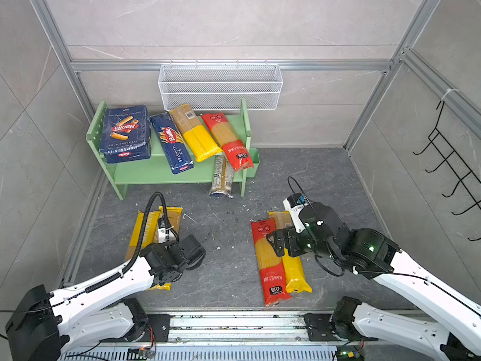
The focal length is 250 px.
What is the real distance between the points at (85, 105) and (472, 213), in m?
1.34
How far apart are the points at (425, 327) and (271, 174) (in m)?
0.70
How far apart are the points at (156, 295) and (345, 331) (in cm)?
55.0
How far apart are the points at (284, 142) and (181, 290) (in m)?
0.82
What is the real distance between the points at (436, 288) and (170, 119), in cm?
80.1
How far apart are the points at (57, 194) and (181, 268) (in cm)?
54.0
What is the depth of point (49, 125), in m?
0.82
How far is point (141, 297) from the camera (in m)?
0.82
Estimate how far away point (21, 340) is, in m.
0.42
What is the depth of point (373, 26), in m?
0.85
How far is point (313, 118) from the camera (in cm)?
113.8
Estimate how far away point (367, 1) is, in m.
0.79
